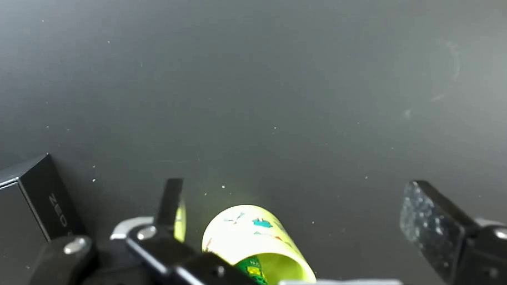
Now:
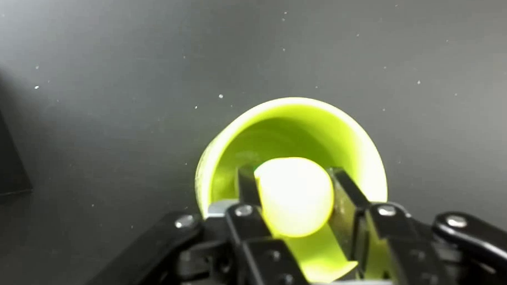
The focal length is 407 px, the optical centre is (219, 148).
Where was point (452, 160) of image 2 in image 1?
[380, 229]
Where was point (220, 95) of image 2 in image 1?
[222, 186]
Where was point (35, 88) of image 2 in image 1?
[93, 180]
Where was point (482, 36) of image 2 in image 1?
[418, 145]
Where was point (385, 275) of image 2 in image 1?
on the gripper
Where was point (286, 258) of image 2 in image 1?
on the gripper
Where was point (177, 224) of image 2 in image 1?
on the gripper
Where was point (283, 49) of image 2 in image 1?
[270, 154]
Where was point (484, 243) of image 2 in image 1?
on the gripper
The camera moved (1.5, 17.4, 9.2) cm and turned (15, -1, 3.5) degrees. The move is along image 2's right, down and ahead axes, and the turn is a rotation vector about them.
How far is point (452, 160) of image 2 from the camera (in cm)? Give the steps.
Match in image 1: (380, 229)
Lens distortion: small
With the camera's turn undone = (380, 229) rotated by (-15, 1, -3.5) degrees = (412, 338)
Parallax in y = 338 - 160 = 178 px
Pixels from centre = 338 - 148 = 190 px
Depth = (focal length · move down - pixels from centre · move ahead) / parallax = (407 · 17.4 - 190 · 9.2) / 178 = (7081.8 - 1748) / 178 = 5333.8 / 178 = 30.0 cm
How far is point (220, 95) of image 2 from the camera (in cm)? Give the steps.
Match in image 1: (222, 186)
Lens distortion: small
With the camera's turn undone = (222, 186) rotated by (-15, 1, -3.5) degrees = (235, 298)
Parallax in y = 298 - 95 = 203 px
Pixels from centre = 298 - 148 = 150 px
Depth = (focal length · move down - pixels from centre · move ahead) / parallax = (407 · 17.4 - 150 · 9.2) / 203 = (7081.8 - 1380) / 203 = 5701.8 / 203 = 28.1 cm
